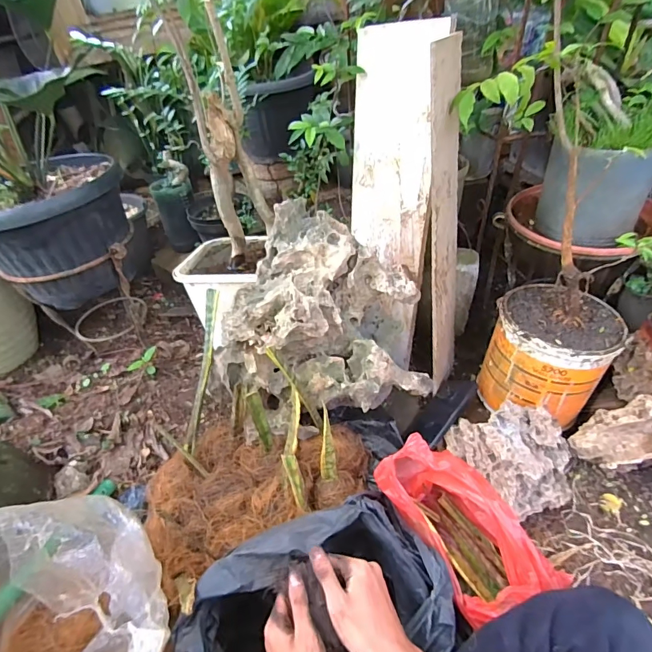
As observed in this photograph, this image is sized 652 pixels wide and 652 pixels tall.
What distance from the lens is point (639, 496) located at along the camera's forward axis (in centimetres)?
65.4

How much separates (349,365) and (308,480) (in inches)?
7.47

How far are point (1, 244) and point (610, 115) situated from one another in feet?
3.11

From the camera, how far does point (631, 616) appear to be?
0.41 metres

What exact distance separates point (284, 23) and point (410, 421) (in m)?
1.18

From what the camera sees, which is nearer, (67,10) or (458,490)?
(458,490)

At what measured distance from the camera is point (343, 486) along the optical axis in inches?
23.95

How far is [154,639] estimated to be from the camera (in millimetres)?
402

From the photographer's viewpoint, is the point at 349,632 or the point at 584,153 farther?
the point at 584,153

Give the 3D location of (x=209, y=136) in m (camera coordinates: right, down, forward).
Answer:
(-0.192, -0.311, 0.668)

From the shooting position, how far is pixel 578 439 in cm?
64.7

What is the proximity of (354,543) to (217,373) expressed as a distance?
13.83 inches

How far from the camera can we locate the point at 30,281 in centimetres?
71.3

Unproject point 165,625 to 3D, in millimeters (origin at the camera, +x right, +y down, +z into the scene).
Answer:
(-166, 310, 420)

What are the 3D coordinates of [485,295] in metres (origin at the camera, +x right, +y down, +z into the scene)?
(0.400, -0.077, 1.017)

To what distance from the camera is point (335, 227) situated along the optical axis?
623mm

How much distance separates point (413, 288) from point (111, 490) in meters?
0.62

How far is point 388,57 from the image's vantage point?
63.8 centimetres

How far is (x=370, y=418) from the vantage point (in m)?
0.71

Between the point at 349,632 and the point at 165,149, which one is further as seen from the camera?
the point at 165,149

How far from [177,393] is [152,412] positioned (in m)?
0.06

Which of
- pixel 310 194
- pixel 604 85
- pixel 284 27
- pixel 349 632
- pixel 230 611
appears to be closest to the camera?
pixel 349 632

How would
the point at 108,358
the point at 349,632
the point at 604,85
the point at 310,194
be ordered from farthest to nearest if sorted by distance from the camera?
1. the point at 310,194
2. the point at 108,358
3. the point at 604,85
4. the point at 349,632
